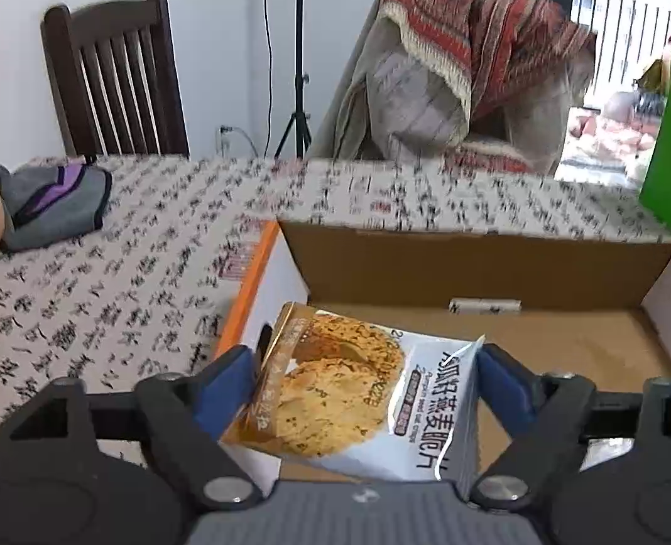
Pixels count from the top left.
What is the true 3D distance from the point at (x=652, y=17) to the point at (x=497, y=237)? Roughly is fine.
3815 mm.
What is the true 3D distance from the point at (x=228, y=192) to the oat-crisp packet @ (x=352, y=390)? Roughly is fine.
417 mm.
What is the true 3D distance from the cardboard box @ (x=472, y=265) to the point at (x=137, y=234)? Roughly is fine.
317 mm.
